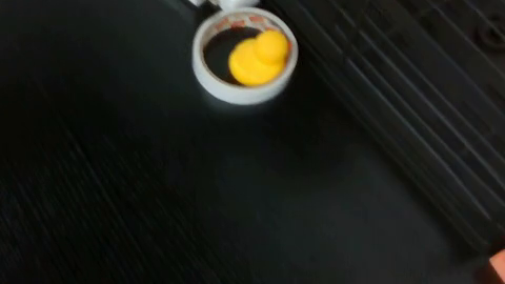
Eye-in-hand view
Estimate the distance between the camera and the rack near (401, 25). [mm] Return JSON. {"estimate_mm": 597}
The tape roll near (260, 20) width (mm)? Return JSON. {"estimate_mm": 94}
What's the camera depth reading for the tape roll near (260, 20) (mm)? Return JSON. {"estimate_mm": 594}
